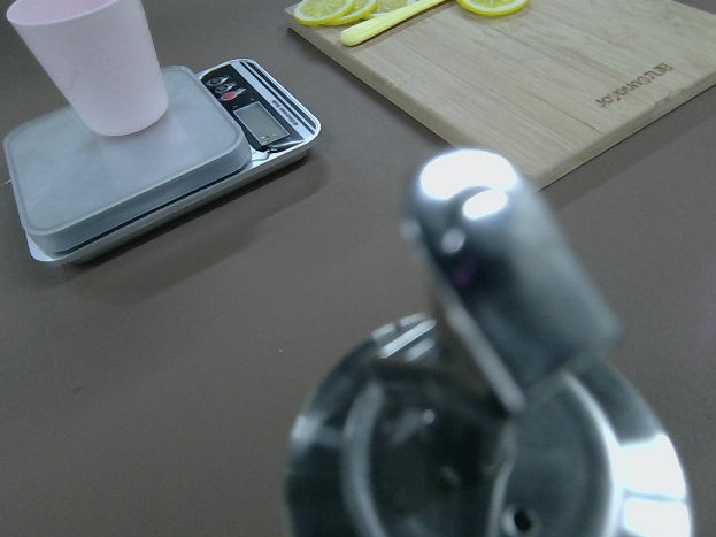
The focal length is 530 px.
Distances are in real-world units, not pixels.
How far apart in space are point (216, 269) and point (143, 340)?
5.9cm

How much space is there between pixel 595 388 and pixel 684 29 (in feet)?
1.055

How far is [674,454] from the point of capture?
8.70 inches

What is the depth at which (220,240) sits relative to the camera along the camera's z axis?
0.342m

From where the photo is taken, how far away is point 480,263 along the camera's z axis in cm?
17.7

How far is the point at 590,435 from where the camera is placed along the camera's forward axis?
18.9 centimetres

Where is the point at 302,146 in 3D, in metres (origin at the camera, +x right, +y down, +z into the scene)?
(-0.038, -0.084, 0.364)

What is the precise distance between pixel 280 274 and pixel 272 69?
24.4cm

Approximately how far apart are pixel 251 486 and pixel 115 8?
27.1cm

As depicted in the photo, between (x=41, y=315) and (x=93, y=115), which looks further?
(x=93, y=115)

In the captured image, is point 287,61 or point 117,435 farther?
point 287,61

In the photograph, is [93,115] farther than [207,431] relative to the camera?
Yes

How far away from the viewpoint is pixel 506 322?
167 mm

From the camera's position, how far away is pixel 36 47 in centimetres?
30.7

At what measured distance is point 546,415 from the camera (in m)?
0.186

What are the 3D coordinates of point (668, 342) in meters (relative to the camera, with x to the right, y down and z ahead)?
(0.150, 0.035, 0.256)

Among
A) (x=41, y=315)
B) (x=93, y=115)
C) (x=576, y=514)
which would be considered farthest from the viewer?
(x=93, y=115)

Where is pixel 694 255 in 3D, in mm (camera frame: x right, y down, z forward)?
(182, -7, 286)

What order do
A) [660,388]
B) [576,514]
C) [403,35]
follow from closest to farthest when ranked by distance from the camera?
[576,514]
[660,388]
[403,35]

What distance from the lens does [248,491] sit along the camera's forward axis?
0.776 ft

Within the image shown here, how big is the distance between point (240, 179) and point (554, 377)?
0.830 ft

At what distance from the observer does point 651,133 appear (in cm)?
35.3

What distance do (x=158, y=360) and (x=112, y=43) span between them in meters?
0.188
